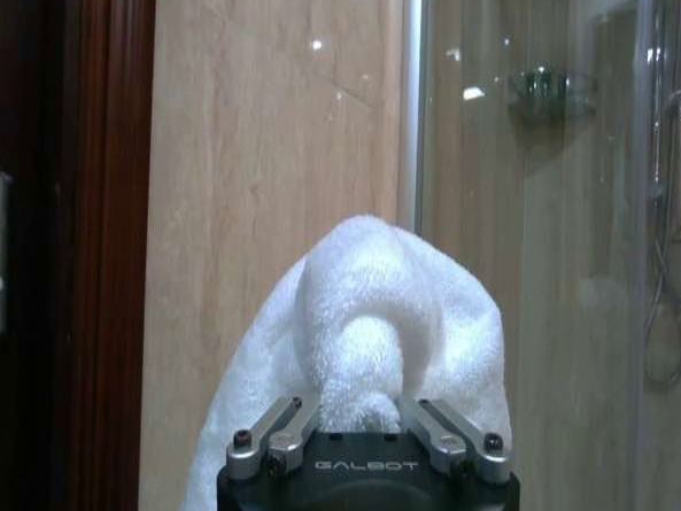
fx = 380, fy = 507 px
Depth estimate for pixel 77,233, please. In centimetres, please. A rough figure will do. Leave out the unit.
36

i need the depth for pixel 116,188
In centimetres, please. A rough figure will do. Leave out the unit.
37

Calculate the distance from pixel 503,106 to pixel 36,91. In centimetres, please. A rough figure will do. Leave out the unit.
69

